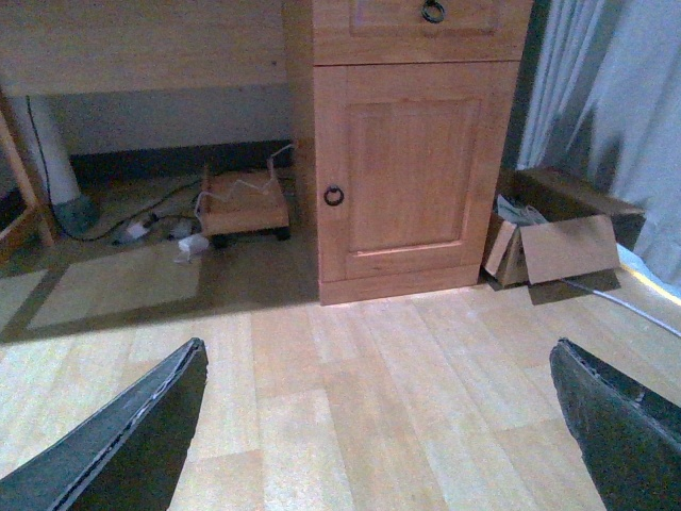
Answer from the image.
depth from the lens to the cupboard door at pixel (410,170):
86.9 centimeters
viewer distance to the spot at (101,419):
7.2 centimeters
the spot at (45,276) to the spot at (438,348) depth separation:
28.5 centimeters
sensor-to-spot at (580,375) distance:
8.8 centimeters
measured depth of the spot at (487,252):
102.1 centimeters
